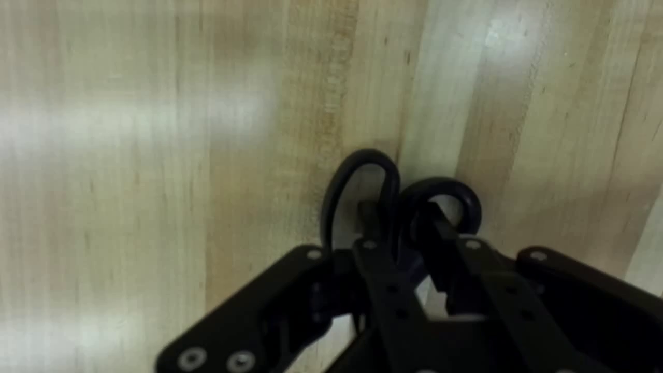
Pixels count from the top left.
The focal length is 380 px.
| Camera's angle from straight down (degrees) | 19 |
